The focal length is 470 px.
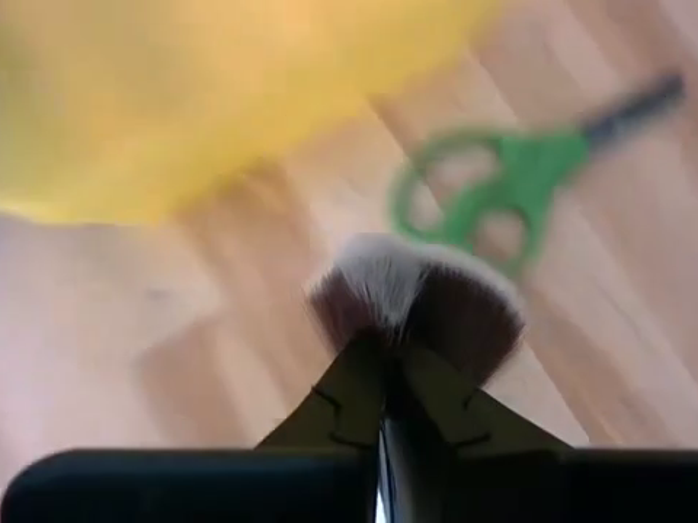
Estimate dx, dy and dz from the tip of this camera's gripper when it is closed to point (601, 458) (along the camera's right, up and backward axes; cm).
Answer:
(1.1, 0.6, 7.5)

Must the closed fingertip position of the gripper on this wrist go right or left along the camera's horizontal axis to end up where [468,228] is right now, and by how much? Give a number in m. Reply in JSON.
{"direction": "right", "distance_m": 0.039}

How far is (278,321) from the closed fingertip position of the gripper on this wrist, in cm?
7.4

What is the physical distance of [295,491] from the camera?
1.37 inches

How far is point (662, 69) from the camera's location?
0.197 meters

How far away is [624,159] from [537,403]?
103 mm

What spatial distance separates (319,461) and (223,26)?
0.196 metres

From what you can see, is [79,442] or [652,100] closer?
[79,442]

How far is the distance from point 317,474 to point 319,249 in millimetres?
147

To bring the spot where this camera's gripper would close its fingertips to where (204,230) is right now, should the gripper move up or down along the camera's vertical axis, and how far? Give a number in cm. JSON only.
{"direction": "up", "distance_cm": 3.2}

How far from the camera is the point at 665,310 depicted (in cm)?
18.3

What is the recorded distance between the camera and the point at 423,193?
7.25 inches

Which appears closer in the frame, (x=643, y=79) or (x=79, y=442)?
(x=79, y=442)

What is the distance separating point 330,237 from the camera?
18.0 centimetres

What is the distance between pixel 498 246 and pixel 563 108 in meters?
0.064

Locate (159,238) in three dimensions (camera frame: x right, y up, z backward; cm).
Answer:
(-7.2, 0.8, -17.7)

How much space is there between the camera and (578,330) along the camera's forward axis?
0.180 metres

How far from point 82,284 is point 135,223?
0.099 ft

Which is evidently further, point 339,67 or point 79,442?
point 339,67

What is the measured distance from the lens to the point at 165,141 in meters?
0.182

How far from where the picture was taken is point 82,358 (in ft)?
0.555

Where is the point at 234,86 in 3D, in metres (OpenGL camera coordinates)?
(-0.046, 0.070, -0.186)

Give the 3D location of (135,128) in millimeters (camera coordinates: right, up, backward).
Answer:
(-83, 52, -182)

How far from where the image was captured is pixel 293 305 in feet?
0.577

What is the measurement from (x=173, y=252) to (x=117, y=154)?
45mm
